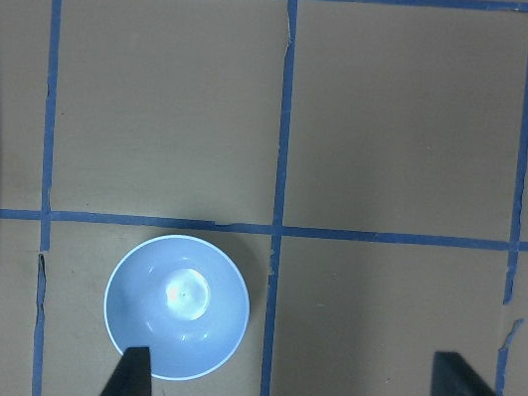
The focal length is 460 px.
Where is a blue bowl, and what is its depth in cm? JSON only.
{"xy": [176, 297], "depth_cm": 47.8}
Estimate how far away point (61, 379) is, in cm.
49.5
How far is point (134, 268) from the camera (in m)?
0.449
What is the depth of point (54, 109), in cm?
47.9
